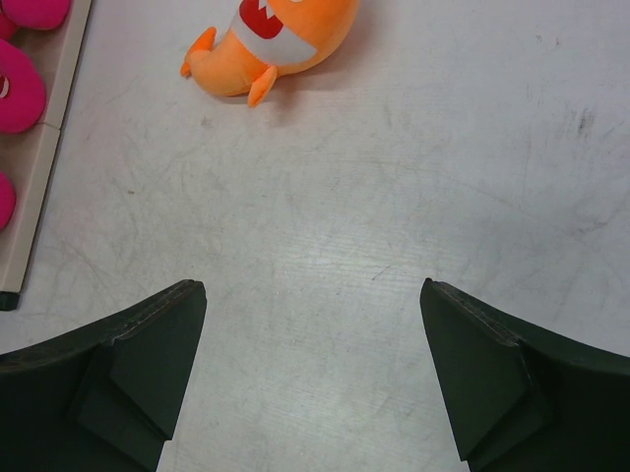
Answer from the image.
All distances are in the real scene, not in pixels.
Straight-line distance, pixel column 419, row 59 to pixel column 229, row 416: 40.1 centimeters.
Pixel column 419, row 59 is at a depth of 38.4 centimeters.
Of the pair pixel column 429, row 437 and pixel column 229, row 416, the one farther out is pixel column 229, row 416.
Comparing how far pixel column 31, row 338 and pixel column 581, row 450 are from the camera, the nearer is pixel column 581, row 450.
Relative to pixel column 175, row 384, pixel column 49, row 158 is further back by 40.6 centimeters.
